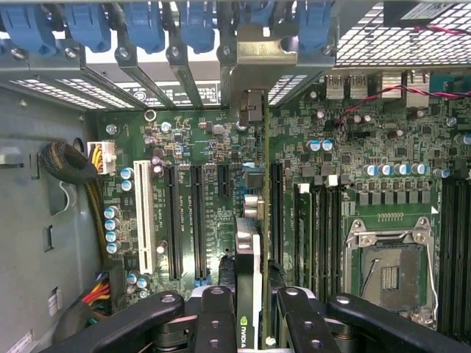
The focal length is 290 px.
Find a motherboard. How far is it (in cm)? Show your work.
Position in the image: (355, 204)
Opposite edges: (103, 185), (442, 212)
Span in the image = sqrt((442 - 103)^2 + (212 - 185)^2) = 340 px
Real span: about 27.7 cm
Distance from the camera = focal length * real span / span in the image = 290 * 27.7 / 340 = 23.6 cm
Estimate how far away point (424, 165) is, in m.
0.226
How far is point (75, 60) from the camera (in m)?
0.113
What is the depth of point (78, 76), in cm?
12.3
